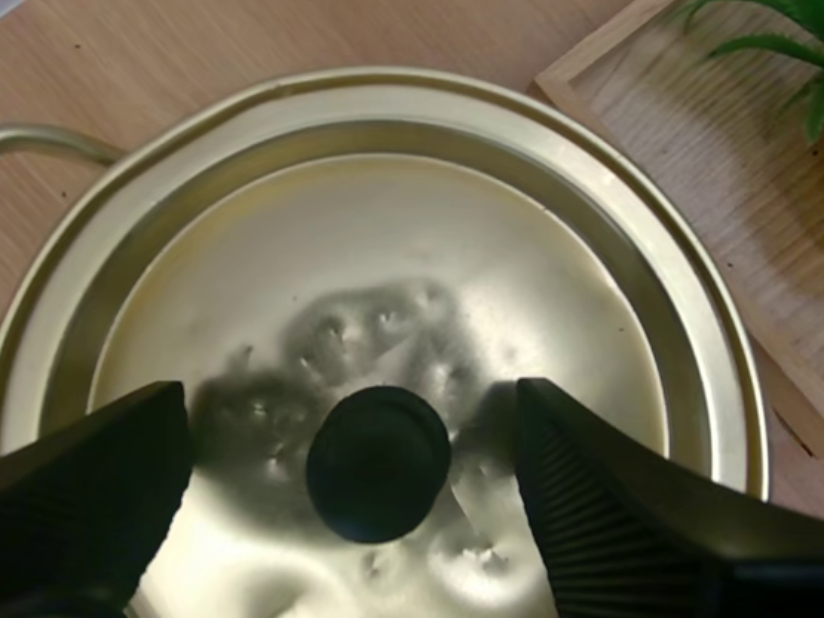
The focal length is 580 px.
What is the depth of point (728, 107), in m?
0.204
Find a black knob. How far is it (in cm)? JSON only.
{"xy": [377, 461], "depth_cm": 9.9}
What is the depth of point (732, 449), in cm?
12.8
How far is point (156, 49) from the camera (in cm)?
21.4
